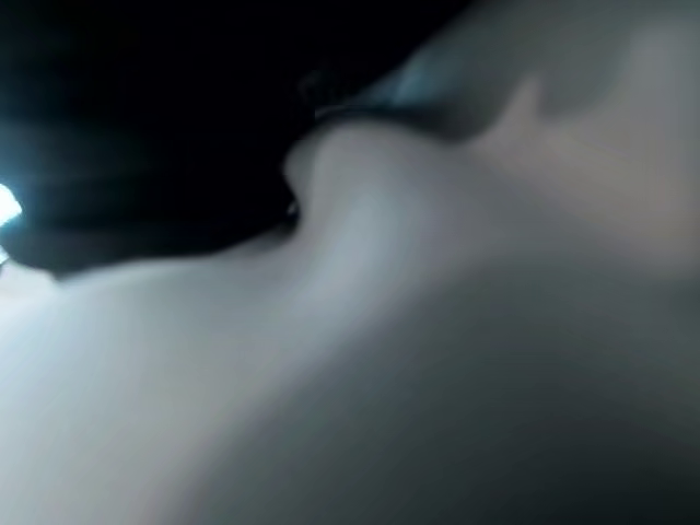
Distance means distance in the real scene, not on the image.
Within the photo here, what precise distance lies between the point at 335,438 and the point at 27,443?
65 millimetres

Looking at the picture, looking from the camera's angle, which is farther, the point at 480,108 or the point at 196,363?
the point at 480,108

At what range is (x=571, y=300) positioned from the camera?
0.11 m

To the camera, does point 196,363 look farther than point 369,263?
No

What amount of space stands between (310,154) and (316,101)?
1.8 centimetres

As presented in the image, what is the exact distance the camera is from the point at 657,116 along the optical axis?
0.10 metres

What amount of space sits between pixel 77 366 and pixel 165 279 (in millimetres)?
26

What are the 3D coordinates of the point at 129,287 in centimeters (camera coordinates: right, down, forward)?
(-4.8, 0.3, 7.5)

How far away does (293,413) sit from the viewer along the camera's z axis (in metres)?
0.07

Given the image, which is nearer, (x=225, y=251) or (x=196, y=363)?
(x=196, y=363)

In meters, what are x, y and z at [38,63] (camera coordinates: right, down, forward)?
(-0.069, -0.048, 0.073)

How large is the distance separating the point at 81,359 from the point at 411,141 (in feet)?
0.37

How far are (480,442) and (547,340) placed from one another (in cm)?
3.7

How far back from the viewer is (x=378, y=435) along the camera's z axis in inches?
3.47

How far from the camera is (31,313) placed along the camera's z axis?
0.245ft

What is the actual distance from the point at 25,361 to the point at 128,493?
3.7 centimetres

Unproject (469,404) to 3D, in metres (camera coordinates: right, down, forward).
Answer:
(0.039, 0.039, 0.101)

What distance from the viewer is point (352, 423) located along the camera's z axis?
0.249ft

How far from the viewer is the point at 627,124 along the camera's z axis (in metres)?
0.11

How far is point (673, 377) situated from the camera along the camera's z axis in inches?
3.85

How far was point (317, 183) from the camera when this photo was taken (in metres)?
0.11
